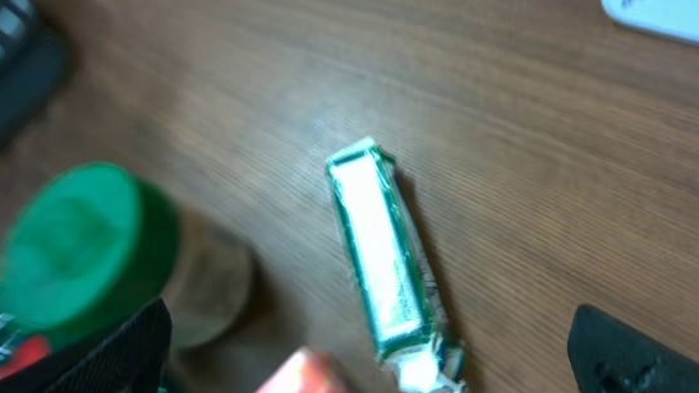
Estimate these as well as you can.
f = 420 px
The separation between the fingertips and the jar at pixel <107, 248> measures 10.8 cm.
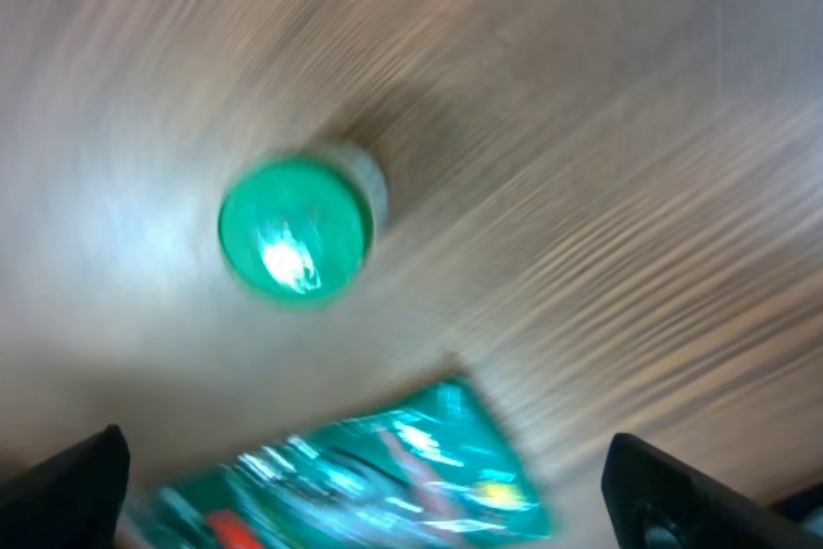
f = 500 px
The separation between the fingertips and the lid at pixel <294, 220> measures 13.0 cm.
